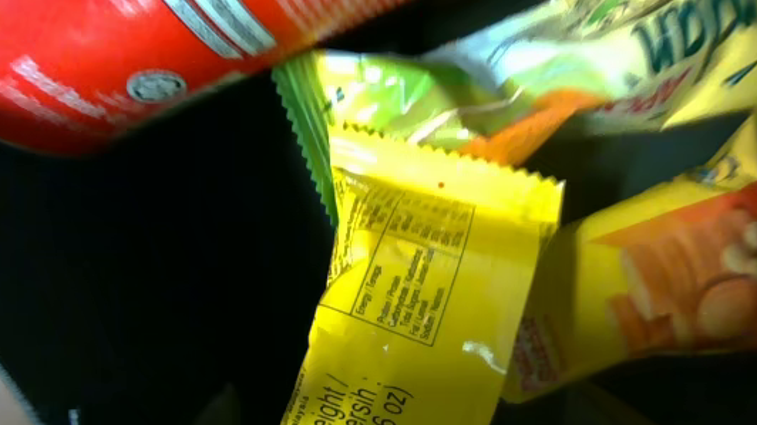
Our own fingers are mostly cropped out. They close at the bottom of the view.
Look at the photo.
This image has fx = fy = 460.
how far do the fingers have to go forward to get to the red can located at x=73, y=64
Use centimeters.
about 1.3 centimeters
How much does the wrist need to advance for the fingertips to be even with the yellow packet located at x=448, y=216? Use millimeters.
about 19 millimeters
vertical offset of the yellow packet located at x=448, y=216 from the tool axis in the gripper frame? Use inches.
up 1.4 inches
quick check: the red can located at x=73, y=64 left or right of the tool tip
left
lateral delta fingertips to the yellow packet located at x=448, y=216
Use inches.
right 0.4 inches
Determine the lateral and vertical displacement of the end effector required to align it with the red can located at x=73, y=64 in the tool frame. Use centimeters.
left 5.6 centimeters, up 6.7 centimeters
